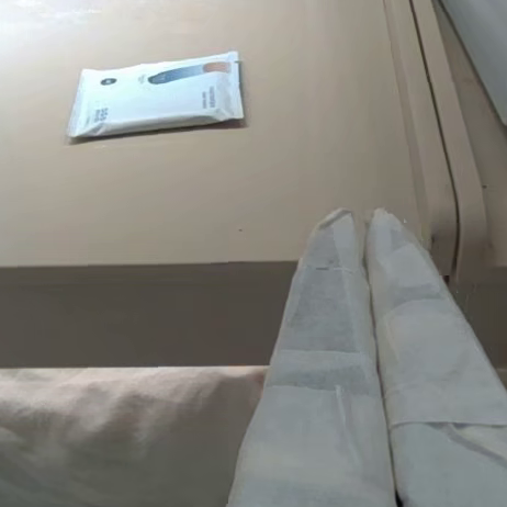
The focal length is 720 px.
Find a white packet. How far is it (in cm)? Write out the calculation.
Location: (169, 94)
Edges: (73, 105), (239, 85)
Size in pixels = √((239 - 73)² + (105 - 85)²) = 167 px
Real size ≈ 12.3 cm
Depth = focal length · real size / size in pixels = 720 · 12.3 / 167 = 53.0 cm
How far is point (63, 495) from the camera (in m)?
0.758
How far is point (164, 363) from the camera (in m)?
0.467
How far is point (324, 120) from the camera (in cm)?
50.5
